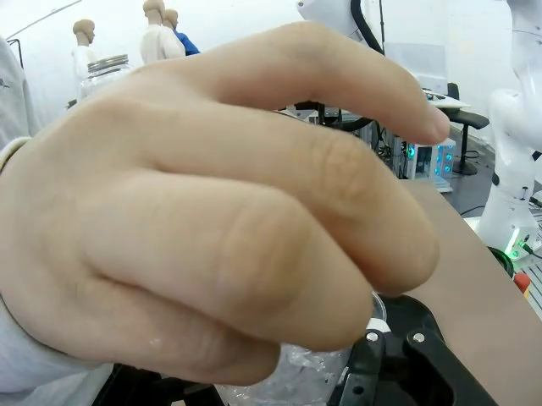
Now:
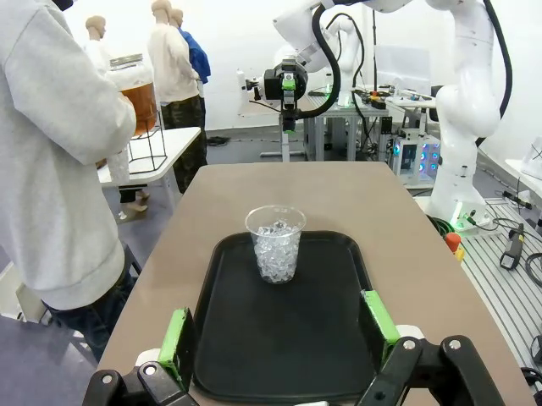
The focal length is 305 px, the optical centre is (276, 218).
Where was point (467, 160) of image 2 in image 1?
[526, 180]
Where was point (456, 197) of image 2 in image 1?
[513, 223]
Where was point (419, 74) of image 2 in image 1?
[435, 72]
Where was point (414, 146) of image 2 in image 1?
[429, 149]
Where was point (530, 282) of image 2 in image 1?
out of view
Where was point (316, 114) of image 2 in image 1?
[357, 127]
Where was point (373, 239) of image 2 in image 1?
[443, 297]
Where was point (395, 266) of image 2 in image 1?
[475, 336]
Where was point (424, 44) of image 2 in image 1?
[430, 40]
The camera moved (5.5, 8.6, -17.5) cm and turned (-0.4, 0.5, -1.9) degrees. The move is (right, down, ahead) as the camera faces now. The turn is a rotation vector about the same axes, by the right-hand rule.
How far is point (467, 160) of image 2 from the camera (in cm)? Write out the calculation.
Match in image 1: (526, 180)
Lens distortion: too large to triangulate
Depth by eye: about 71.3 cm
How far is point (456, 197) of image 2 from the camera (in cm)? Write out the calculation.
Match in image 1: (513, 223)
Lens distortion: too large to triangulate
Depth by eye: about 76.3 cm
